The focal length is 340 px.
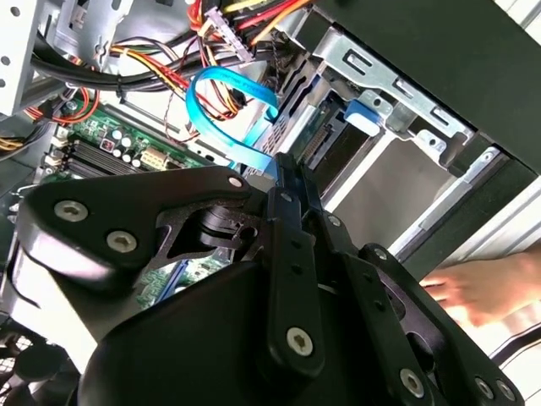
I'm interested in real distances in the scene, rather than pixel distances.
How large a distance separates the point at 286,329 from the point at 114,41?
0.286 meters

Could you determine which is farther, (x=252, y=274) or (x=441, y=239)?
(x=441, y=239)

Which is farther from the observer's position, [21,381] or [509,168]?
[21,381]

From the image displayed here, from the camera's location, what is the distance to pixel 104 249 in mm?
66

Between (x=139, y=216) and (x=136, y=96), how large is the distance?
0.817 feet

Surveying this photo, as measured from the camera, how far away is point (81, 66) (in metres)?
0.243

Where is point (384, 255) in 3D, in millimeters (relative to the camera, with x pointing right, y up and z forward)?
(42, -20, 122)

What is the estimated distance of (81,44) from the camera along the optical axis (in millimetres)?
221

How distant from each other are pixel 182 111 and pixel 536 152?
25.6cm

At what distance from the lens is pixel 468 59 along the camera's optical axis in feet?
0.420

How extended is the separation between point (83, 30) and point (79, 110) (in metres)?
0.071

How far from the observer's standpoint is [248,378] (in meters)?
0.061

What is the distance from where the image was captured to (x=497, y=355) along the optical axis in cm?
43.7

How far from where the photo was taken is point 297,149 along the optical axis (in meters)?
0.171

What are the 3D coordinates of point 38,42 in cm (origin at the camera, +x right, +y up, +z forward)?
(-12.3, 8.4, 17.6)

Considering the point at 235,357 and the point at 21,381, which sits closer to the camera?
the point at 235,357

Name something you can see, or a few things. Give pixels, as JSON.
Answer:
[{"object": "blue flat cable", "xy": [253, 156]}]

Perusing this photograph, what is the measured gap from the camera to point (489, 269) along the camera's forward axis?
1.320 feet
